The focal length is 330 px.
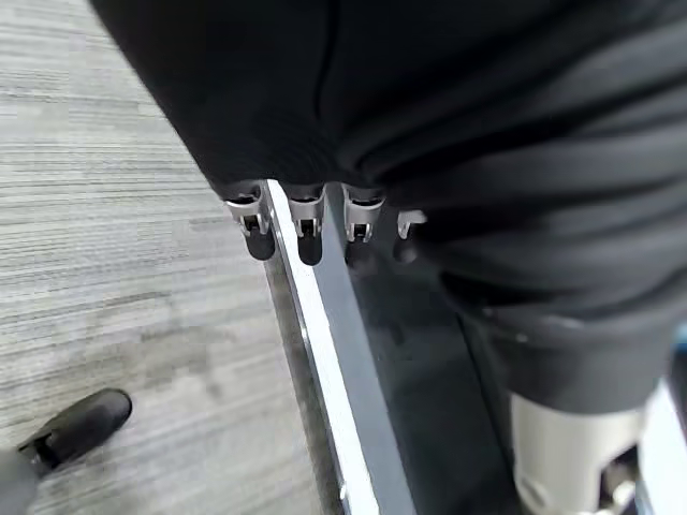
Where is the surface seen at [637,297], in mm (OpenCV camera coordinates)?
(53, 4, 63)

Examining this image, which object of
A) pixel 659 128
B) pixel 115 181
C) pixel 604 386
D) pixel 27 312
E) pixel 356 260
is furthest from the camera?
pixel 115 181

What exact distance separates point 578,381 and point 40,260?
68.9cm

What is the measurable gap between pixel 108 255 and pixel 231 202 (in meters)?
0.553

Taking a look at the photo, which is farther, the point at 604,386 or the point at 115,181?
the point at 115,181

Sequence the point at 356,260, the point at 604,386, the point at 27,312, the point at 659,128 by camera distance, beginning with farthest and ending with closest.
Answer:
the point at 27,312 → the point at 356,260 → the point at 604,386 → the point at 659,128

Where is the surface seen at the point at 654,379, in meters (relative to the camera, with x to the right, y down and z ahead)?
(0.062, 0.021, 0.069)

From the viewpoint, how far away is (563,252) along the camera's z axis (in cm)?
6.2

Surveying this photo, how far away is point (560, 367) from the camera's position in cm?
7.4

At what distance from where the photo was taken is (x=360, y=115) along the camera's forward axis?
0.216 ft

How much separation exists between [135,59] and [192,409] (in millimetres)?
637

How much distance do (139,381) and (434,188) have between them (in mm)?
635

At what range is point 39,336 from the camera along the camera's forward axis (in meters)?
0.503

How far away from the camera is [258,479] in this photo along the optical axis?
62.3cm

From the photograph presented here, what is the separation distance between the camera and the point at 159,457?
55.5 centimetres

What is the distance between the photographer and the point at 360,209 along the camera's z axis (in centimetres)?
15.1

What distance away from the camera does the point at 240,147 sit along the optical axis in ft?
0.280

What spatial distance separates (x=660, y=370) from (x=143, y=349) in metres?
0.651

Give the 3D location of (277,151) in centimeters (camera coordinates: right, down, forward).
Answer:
(-1.9, -3.2, 8.6)

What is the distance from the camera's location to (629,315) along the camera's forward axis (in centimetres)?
6.4

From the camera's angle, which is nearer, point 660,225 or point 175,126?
point 660,225

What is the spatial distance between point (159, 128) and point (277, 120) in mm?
684

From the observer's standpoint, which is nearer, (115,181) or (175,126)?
(175,126)
